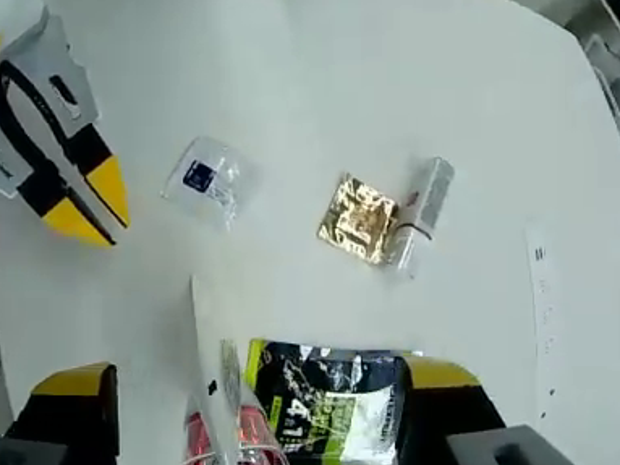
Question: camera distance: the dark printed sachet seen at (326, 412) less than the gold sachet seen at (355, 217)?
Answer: Yes

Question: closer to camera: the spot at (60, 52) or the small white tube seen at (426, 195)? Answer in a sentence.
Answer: When the spot at (60, 52) and the small white tube seen at (426, 195) are compared by distance to the camera, the closer is the spot at (60, 52).

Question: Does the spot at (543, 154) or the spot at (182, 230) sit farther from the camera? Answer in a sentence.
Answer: Given the spot at (543, 154) and the spot at (182, 230), the farther one from the lens is the spot at (543, 154).

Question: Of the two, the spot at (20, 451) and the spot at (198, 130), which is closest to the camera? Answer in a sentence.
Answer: Of the spot at (20, 451) and the spot at (198, 130), the shallower in depth is the spot at (20, 451).

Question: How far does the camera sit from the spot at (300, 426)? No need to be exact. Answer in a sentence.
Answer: Measured from the camera, the spot at (300, 426) is 25 centimeters away.

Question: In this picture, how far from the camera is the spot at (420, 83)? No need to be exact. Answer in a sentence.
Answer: Looking through the camera, the spot at (420, 83) is about 36 centimeters away.

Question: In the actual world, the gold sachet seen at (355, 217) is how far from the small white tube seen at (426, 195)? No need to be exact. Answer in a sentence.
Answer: The 3D distance between the gold sachet seen at (355, 217) and the small white tube seen at (426, 195) comes to 7 centimeters.

